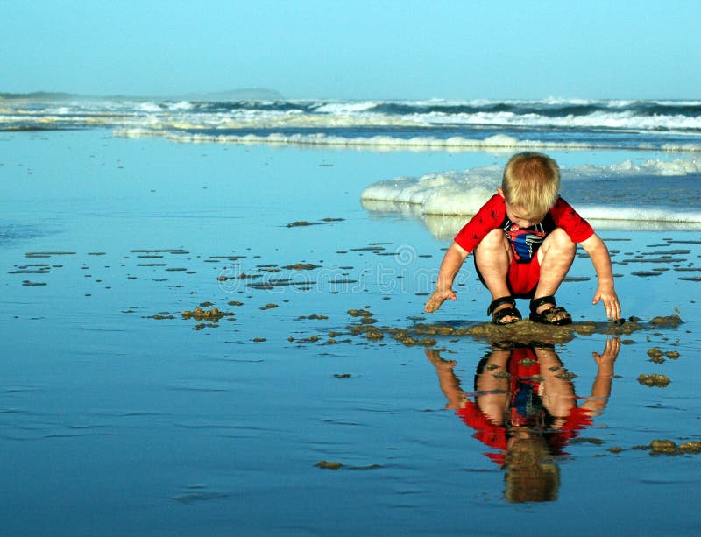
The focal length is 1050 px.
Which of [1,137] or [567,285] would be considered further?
[1,137]

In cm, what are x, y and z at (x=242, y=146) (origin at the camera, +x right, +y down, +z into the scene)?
(-240, -270, 2320)

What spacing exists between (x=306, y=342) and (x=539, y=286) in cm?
123

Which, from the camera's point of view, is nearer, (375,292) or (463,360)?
(463,360)

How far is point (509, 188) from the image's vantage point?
4703mm

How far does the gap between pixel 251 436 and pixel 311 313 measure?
7.15ft

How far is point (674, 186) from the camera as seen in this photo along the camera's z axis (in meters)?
12.0

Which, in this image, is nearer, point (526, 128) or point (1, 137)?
point (1, 137)

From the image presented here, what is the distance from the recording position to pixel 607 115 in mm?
41125

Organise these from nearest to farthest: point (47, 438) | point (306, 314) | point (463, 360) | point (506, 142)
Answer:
1. point (47, 438)
2. point (463, 360)
3. point (306, 314)
4. point (506, 142)

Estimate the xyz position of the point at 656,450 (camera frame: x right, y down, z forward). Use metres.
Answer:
(0.91, 0.54, 3.11)

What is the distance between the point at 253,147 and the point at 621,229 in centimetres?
1474

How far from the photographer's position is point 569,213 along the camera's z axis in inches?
196

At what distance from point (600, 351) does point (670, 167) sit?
10326mm

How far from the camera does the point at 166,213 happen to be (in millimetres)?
9938

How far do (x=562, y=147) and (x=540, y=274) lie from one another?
1871cm

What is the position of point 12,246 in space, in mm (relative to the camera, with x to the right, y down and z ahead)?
(-2519, -163, 7809)

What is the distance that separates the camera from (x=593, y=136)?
29234 mm

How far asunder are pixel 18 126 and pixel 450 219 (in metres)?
26.9

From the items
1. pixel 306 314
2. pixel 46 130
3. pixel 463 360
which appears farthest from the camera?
pixel 46 130

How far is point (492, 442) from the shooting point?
318 cm

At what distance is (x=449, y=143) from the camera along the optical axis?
2458 cm

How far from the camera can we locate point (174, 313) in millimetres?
5359
